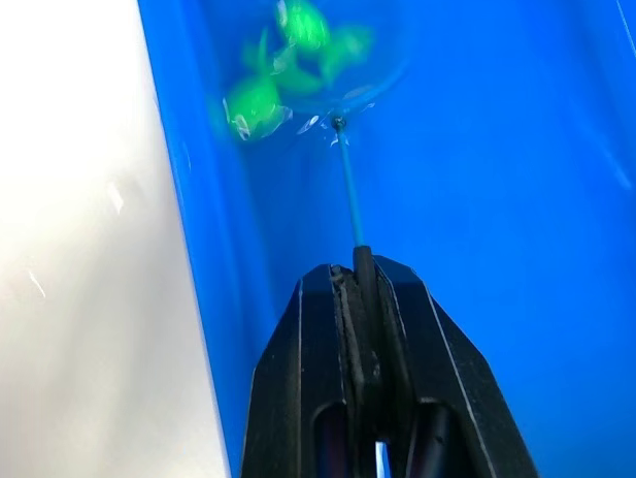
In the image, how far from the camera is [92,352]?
0.506 feet

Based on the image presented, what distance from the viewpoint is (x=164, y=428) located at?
0.152 meters

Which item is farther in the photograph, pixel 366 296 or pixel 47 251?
pixel 47 251

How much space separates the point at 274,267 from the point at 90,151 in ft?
0.313

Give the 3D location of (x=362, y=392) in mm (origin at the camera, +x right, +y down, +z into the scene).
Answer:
(7, 24, 62)

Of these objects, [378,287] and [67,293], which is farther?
[67,293]

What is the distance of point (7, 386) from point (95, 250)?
0.193ft

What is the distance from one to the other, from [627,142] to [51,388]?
0.254m

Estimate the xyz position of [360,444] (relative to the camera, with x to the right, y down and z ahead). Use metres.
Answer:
(0.007, 0.032, 0.063)

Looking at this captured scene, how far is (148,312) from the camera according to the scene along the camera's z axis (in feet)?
0.521

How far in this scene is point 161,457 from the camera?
5.92 inches

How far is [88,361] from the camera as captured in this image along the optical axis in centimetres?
15.4

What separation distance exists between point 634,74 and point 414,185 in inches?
4.25

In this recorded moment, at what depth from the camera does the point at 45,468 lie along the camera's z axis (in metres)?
0.146

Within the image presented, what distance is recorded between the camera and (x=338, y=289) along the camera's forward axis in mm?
78

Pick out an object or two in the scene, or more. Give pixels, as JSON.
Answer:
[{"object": "net", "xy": [342, 157]}]

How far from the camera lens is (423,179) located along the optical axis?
0.165 meters
